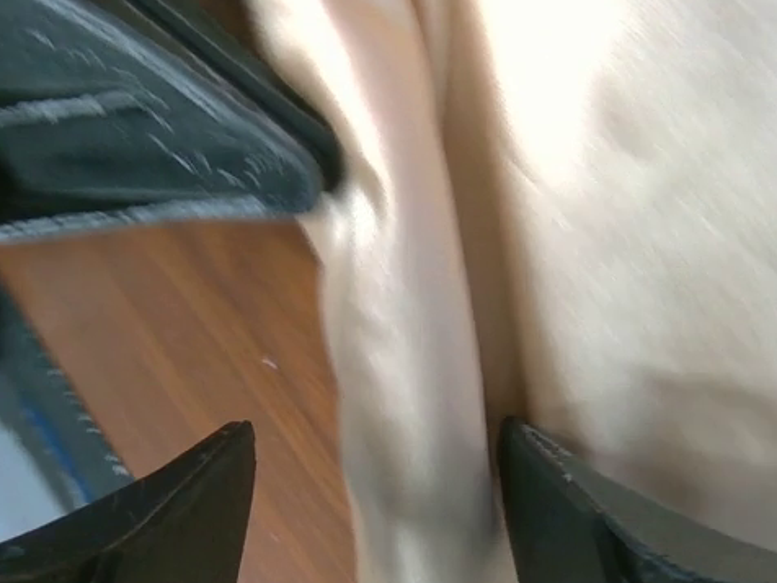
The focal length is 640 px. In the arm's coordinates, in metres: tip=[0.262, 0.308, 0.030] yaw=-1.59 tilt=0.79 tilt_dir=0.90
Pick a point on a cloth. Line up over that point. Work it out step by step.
Cloth: pixel (606, 227)
Spot straight below the gripper: (376, 433)
Offset right in the picture ≈ 0.040 m
Offset up in the picture ≈ 0.051 m
Picture right, in the arm's axes = (cos(yaw), sin(yaw)) = (cos(-1.59), sin(-1.59)) = (-0.019, -1.000)
Picture up, in the arm's axes = (-sin(yaw), cos(yaw)) = (1.000, -0.019)
Move = offset right · picture right + offset up · picture up = 0.040 · (-0.019, -1.000) + 0.051 · (1.000, -0.019) = (0.050, -0.041) m
Goal = tip + move = (0.262, 0.308) + (0.050, -0.041) = (0.312, 0.267) m
Length of the move = √(0.050² + (-0.041)²) = 0.065 m
Already lined up (within 0.02 m)? 0.065 ≥ 0.02, so no
